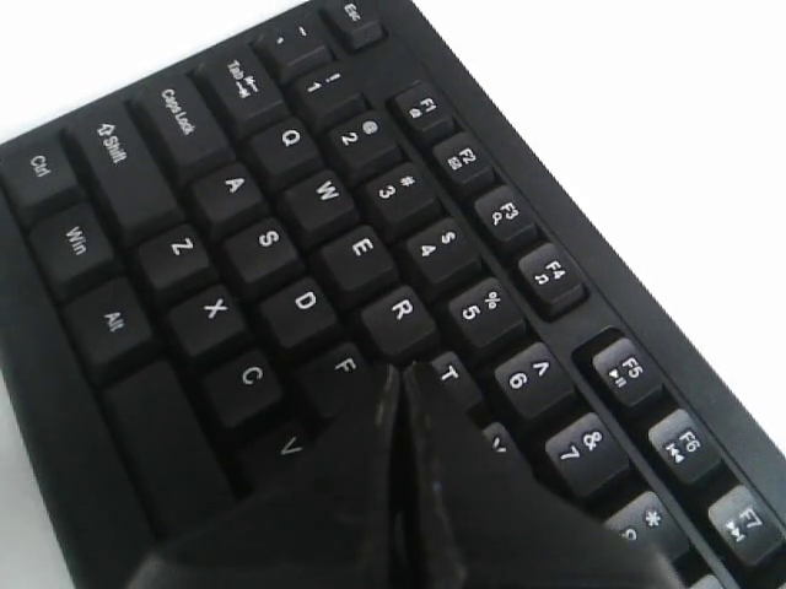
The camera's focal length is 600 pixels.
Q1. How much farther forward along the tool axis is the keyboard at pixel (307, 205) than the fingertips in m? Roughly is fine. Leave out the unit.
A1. 0.05

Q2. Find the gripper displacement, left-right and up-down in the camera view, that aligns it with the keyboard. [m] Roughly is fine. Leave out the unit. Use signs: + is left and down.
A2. 0.02, -0.04

